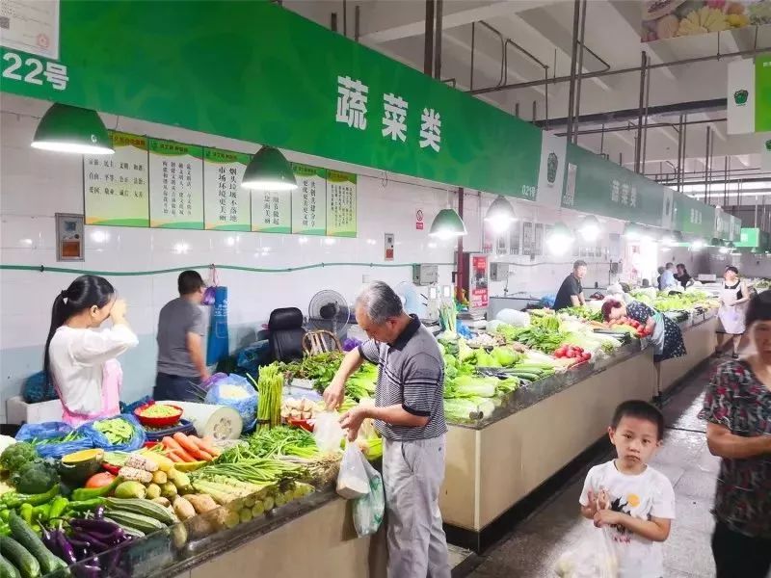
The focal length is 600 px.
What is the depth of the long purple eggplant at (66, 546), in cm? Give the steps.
Edges: (57, 529), (73, 563)
Physical size ≈ 13.4 cm
Size in pixels = √((73 - 57)² + (563 - 529)²) = 38 px
Depth = focal length × physical size / size in pixels = 600 × 13.4 / 38 = 211.6 cm
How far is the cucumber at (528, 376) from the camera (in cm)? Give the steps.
Edges: (513, 373), (538, 378)
Physical size ≈ 21.6 cm
Size in pixels = √((538 - 513)² + (378 - 373)²) = 25 px
Depth = focal length × physical size / size in pixels = 600 × 21.6 / 25 = 518.4 cm
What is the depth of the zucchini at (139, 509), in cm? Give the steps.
Edges: (105, 501), (177, 518)
Physical size ≈ 29.6 cm
Size in pixels = √((177 - 105)² + (518 - 501)²) = 74 px
Depth = focal length × physical size / size in pixels = 600 × 29.6 / 74 = 240.0 cm
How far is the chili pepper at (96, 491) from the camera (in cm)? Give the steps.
Edges: (72, 497), (119, 482)
Physical size ≈ 20.7 cm
Size in pixels = √((119 - 72)² + (497 - 482)²) = 49 px
Depth = focal length × physical size / size in pixels = 600 × 20.7 / 49 = 253.5 cm
